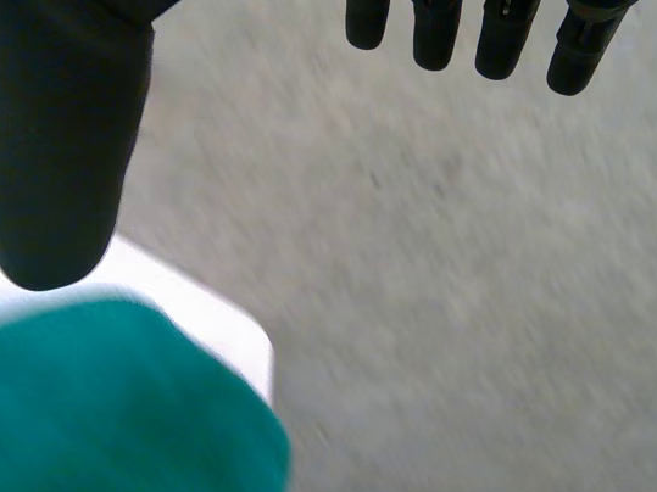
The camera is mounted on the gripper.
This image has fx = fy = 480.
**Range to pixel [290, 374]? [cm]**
59.2

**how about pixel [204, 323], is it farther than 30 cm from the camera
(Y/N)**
Y

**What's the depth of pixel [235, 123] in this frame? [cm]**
50.0

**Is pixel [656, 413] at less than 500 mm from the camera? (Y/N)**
N

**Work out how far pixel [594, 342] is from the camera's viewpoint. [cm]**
61.4

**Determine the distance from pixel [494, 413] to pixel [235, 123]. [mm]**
491

